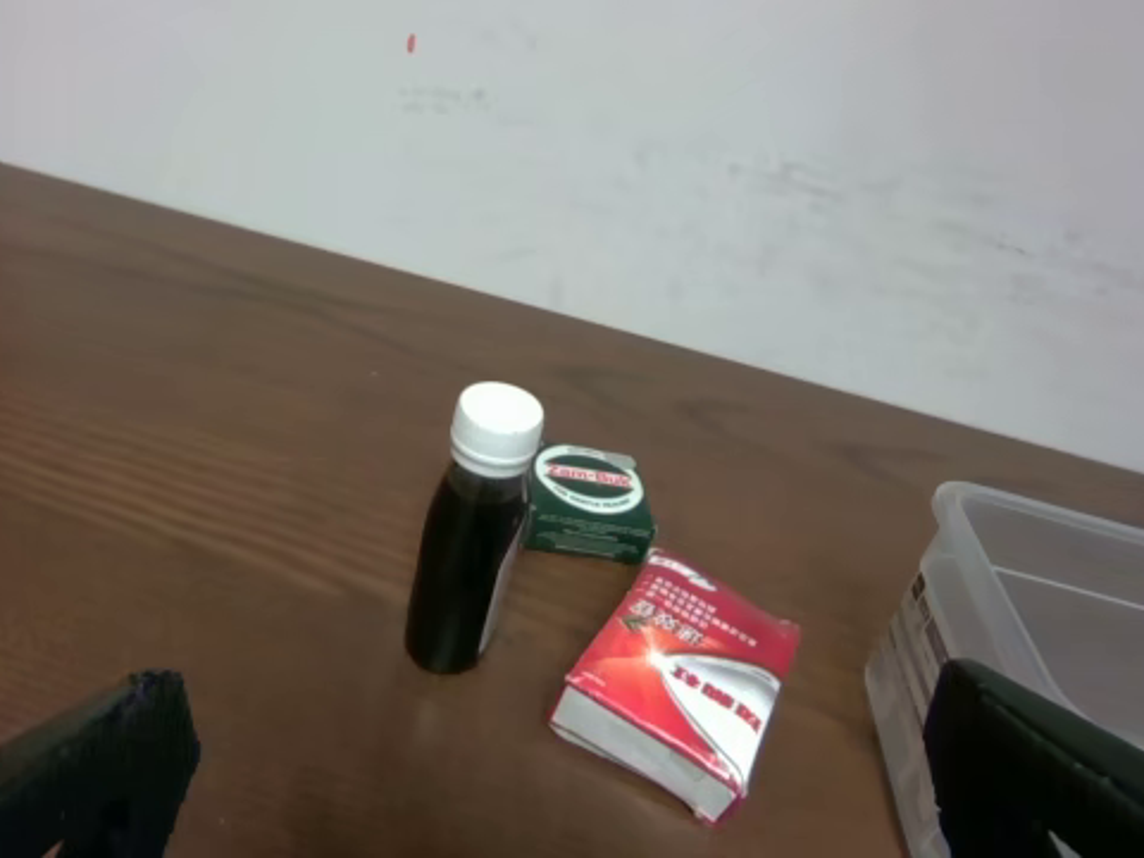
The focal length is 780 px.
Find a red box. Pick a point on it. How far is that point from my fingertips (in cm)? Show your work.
Where the fingertips would meet: pixel (535, 705), depth ≈ 9.5 cm
Red box: pixel (666, 704), depth ≈ 26.9 cm
Forward = object depth - fingertip depth = 26.9 - 9.5 = 17.4 cm
Right of the fingertips ≈ 4.4 cm
Down from the fingertips ≈ 6.1 cm
Total distance = √(forward² + right² + down²) = √(17.4² + 4.4² + 6.1²) = 19.0 cm
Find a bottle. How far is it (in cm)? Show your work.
Location: (470, 539)
Edge pixels: (426, 517), (519, 540)
Size in pixels = √((519 - 426)² + (540 - 517)²) = 96 px
Actual size ≈ 3.4 cm
Distance = focal length · actual size / size in pixels = 780 · 3.4 / 96 = 27.6 cm
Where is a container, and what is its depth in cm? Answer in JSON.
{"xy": [1138, 623], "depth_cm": 31.4}
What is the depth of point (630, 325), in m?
0.62
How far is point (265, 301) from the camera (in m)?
0.53
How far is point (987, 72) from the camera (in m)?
0.49
